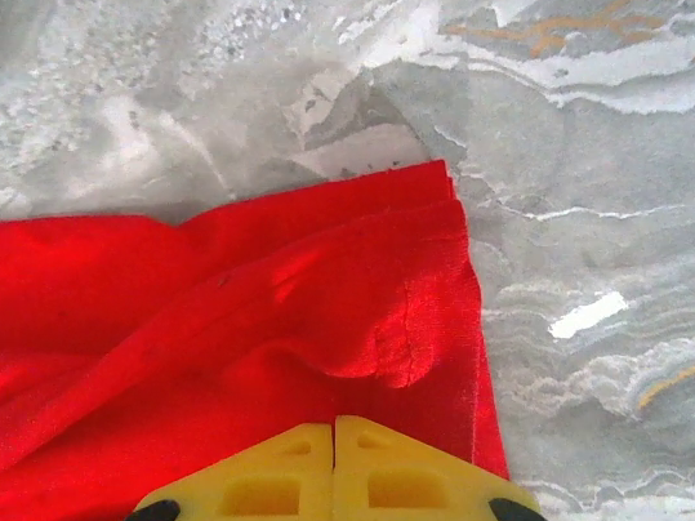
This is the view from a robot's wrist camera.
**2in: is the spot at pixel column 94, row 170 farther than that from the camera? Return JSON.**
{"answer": true}

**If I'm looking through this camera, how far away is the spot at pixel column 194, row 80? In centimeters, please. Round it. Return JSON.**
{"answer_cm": 13}

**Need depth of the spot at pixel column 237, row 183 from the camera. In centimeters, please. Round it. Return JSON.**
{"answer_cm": 14}

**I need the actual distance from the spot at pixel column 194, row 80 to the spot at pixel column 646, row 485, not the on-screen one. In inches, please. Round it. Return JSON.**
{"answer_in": 7}

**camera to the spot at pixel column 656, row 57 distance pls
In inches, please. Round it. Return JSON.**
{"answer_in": 5}

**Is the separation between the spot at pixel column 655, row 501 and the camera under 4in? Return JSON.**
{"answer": false}

